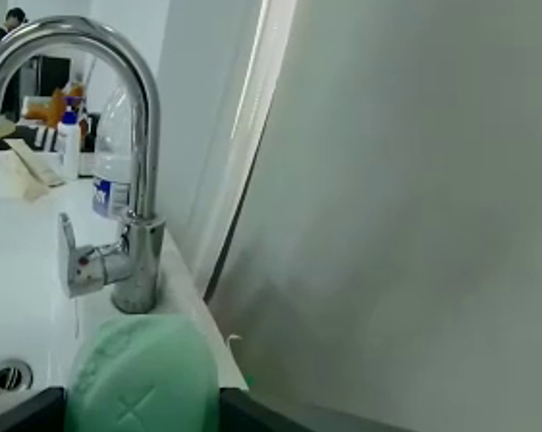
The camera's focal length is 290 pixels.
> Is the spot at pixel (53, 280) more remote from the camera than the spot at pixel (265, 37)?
No
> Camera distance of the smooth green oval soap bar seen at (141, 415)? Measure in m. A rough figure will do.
0.07
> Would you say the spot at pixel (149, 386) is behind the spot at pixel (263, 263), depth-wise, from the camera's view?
No
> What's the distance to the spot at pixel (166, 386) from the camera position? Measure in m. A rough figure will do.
0.08
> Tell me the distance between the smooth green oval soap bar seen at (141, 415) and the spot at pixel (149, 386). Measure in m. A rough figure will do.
0.01
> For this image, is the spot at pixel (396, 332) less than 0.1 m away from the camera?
No
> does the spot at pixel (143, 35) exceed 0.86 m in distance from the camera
No
